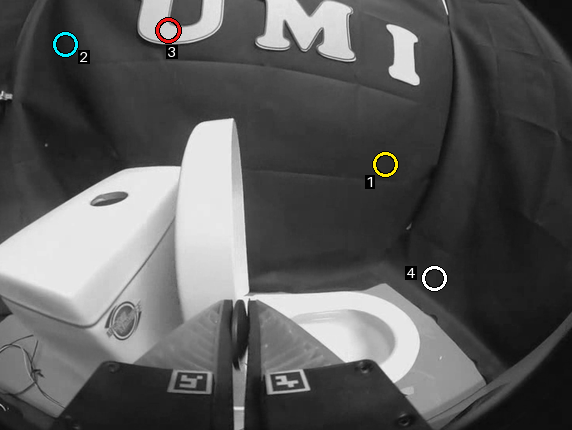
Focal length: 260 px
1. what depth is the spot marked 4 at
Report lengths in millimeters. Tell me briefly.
Estimated at 970 mm.
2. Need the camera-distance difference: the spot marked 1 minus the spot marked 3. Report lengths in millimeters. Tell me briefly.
Around 358 mm deeper.
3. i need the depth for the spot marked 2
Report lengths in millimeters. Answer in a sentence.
Its depth is about 407 mm.
